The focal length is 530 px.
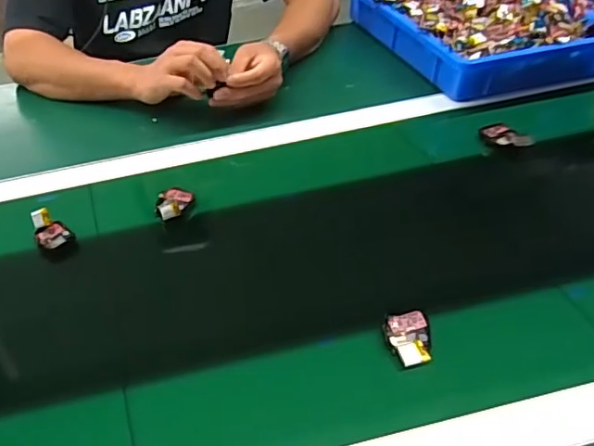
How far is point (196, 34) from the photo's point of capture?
101.0 cm

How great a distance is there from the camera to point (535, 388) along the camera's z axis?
0.448 metres

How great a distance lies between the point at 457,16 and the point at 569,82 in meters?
0.178

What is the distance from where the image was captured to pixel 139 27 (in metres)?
0.931

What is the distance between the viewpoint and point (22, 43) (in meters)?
0.757

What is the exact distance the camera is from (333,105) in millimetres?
802

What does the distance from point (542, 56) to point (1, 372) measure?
86.6 centimetres

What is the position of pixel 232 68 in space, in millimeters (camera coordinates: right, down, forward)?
(-95, -210, 729)

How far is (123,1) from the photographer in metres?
0.895

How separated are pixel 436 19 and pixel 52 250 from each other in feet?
2.117

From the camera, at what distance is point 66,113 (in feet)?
2.580

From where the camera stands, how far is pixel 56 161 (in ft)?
2.633

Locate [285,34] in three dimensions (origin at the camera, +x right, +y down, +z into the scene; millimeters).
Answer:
(-28, -287, 846)

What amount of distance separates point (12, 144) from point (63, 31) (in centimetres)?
21.4

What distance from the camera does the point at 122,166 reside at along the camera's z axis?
0.686 meters

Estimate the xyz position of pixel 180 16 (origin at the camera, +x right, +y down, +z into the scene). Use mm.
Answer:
(-221, -378, 967)
